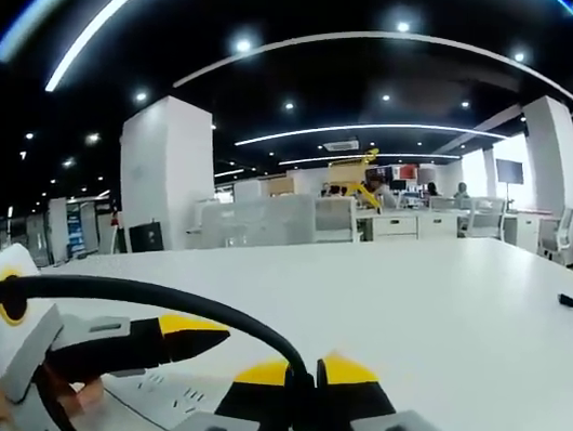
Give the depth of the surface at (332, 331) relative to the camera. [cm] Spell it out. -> twenty centimetres
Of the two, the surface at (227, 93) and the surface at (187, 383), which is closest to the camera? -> the surface at (187, 383)
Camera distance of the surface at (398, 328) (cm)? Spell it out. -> nineteen centimetres
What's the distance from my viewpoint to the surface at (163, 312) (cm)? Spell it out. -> twenty-eight centimetres
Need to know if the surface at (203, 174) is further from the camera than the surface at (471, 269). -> yes
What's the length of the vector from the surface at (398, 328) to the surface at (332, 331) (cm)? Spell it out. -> seven centimetres
